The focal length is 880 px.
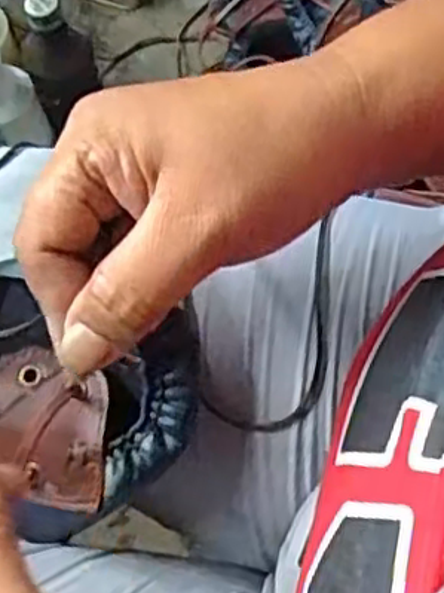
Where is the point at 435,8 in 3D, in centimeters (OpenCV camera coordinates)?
(6.6, -8.8, 26.1)

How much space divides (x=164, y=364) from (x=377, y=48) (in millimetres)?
146

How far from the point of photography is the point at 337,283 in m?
0.37

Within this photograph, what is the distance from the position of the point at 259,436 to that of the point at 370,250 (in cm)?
9.2

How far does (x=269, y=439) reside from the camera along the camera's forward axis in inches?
14.32

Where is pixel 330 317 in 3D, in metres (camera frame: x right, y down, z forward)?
(0.045, 0.008, 0.361)

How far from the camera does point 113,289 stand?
24.0 cm

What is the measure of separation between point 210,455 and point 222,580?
0.191 feet

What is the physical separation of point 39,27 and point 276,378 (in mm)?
521

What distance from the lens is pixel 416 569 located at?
22.4 centimetres

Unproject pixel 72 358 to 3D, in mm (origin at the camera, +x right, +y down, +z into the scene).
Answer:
(-43, 17, 256)

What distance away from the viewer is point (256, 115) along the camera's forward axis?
0.801ft

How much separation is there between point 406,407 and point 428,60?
0.10 metres

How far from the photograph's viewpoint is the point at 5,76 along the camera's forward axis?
2.541ft

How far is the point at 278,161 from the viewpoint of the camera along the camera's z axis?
242mm

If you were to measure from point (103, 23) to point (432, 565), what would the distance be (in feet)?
2.79

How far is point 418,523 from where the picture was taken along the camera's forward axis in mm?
229

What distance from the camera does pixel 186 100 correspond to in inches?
9.84
